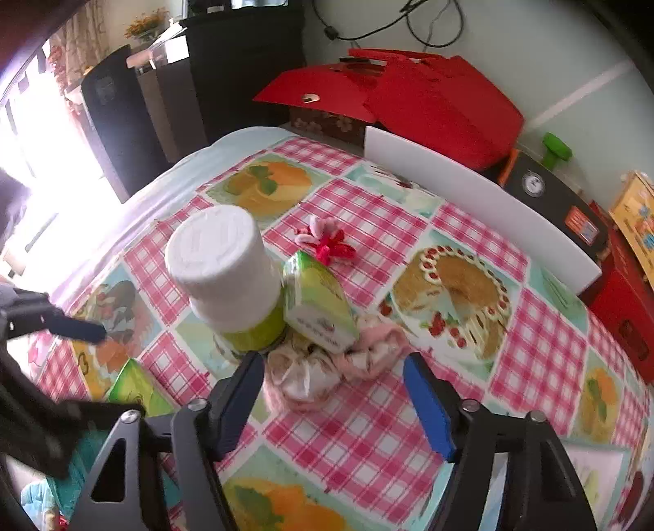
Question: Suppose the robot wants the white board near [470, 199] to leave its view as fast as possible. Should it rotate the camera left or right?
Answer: left

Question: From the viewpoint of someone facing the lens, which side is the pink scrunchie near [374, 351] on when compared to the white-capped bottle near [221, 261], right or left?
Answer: left

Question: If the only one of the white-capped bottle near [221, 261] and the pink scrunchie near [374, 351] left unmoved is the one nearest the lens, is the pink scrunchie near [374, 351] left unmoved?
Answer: no

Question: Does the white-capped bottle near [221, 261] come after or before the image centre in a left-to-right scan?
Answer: before

